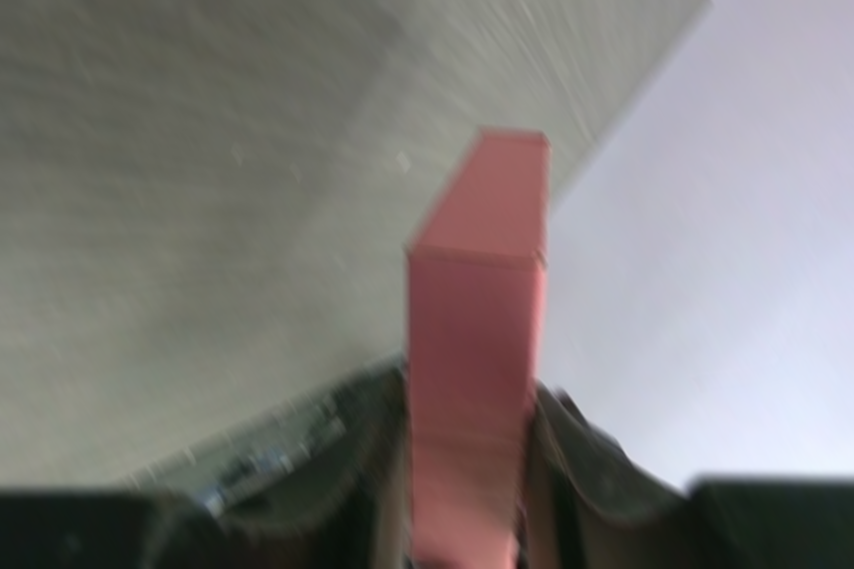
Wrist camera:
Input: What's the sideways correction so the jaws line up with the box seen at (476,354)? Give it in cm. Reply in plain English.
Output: 0.3 centimetres to the right to line up with the box seen at (476,354).
